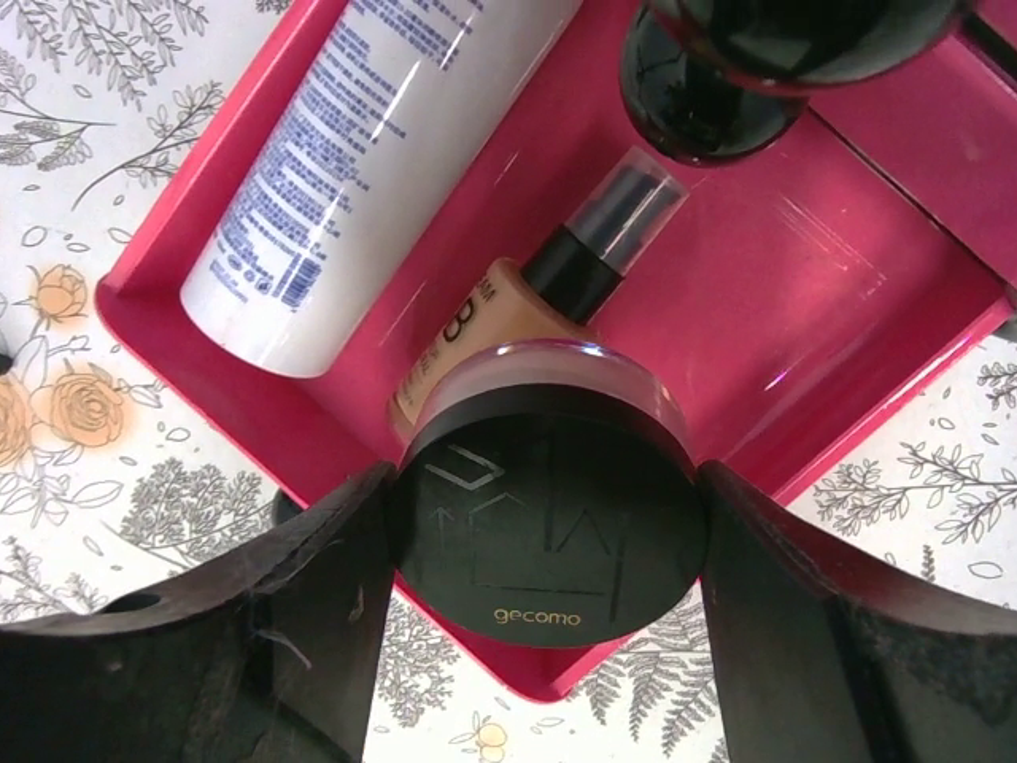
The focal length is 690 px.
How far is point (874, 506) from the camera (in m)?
0.216
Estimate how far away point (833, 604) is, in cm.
7.2
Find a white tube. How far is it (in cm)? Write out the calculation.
Location: (423, 67)
Edges: (292, 98), (442, 202)
Apparent size = sqrt((442 - 292)**2 + (202 - 98)**2) = 183 px
Actual size ~ 4.1 cm
Distance = focal length * actual size / apparent size = 690 * 4.1 / 183 = 15.5 cm
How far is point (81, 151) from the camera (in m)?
0.217
